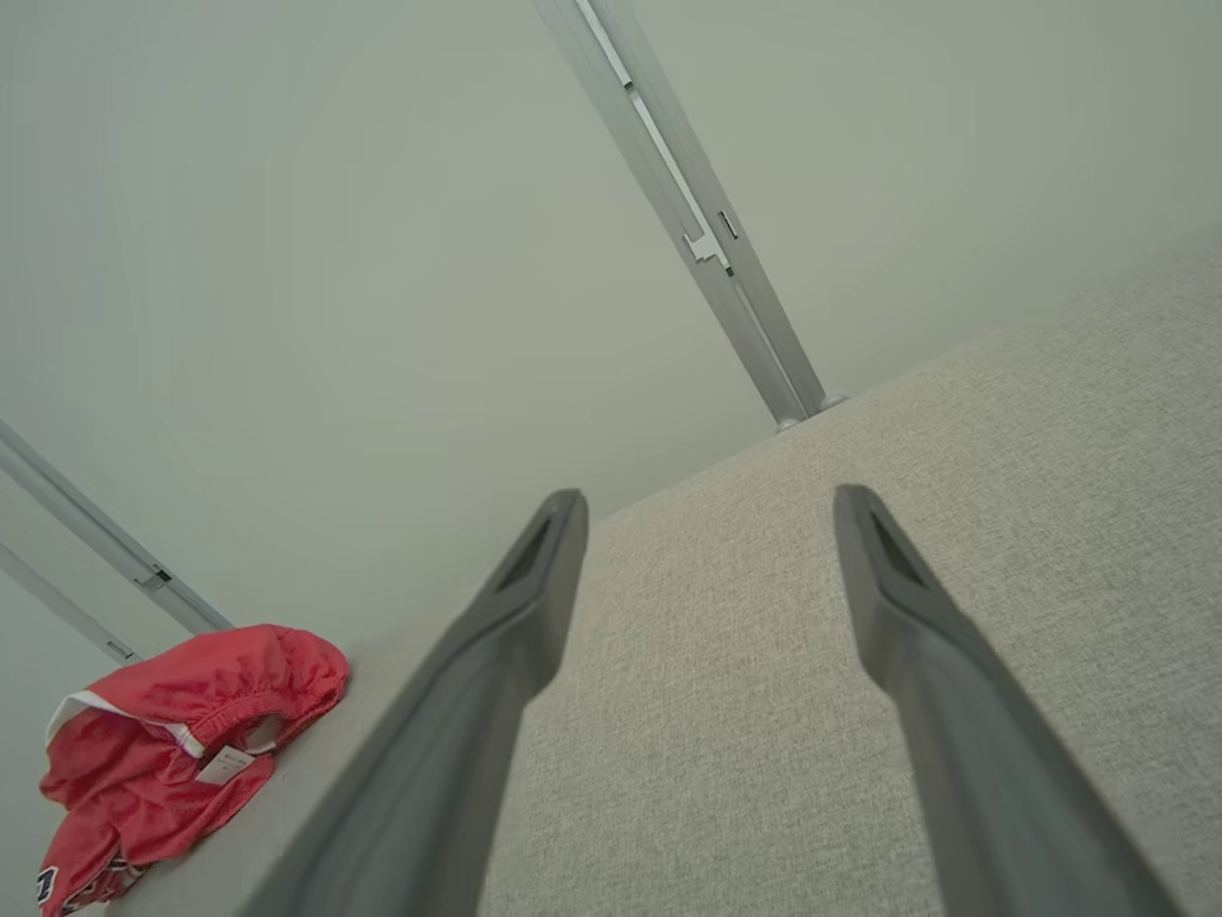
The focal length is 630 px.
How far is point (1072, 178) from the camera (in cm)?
66.2
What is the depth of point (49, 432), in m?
0.86
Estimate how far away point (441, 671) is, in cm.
7.3
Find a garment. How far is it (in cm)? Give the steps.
Location: (195, 711)
Endpoints: (116, 670), (220, 825)
Size in the image = √((220 - 116)² + (825 - 670)²) = 187 px
Physical size ≈ 13.9 cm
Depth = focal length × physical size / size in the image = 630 × 13.9 / 187 = 46.8 cm
